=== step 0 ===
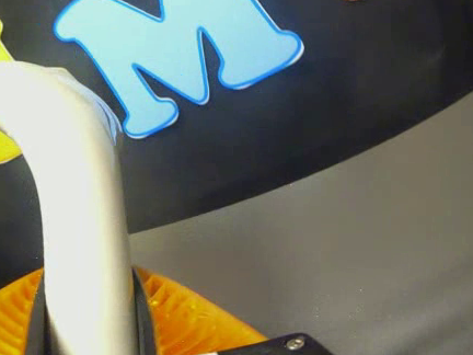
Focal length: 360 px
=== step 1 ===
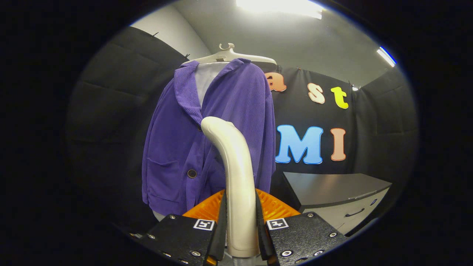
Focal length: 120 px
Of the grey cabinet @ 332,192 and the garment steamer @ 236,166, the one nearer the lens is the garment steamer.
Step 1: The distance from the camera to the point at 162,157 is 11 inches.
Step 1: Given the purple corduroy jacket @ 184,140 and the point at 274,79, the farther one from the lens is the point at 274,79.
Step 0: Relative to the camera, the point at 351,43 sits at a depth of 22 inches.
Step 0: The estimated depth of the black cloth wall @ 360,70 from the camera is 23 inches.
